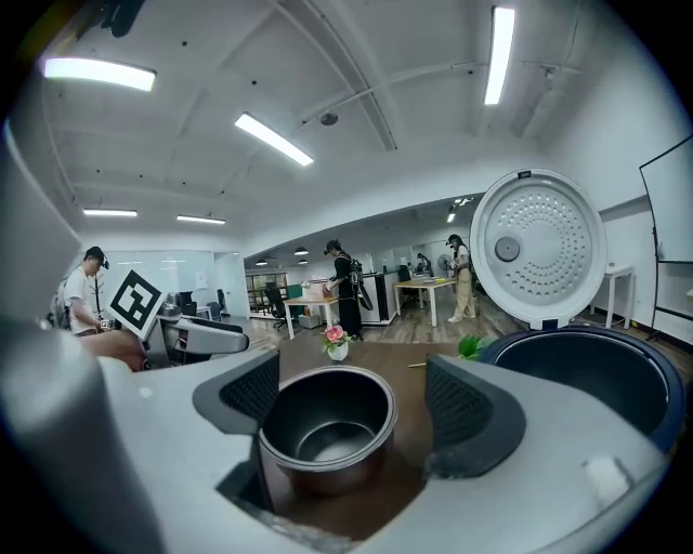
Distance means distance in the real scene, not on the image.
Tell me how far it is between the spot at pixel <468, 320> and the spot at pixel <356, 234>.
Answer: 3.67 m.
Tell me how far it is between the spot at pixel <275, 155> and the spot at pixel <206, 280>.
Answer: 4.00 m.
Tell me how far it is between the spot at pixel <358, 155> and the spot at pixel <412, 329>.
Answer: 3.48 m.
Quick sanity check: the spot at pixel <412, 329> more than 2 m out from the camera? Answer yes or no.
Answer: Yes.
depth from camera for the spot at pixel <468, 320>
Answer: 2.36 m.
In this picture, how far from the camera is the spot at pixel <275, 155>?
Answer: 2.64 m.
